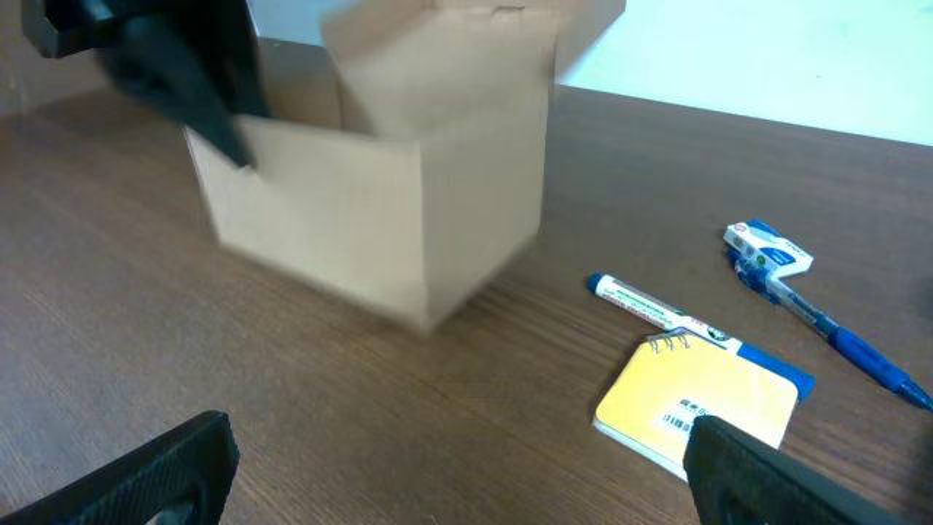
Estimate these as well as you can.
Are my finger tips less than 30 centimetres off from the notepad at x=685, y=379? yes
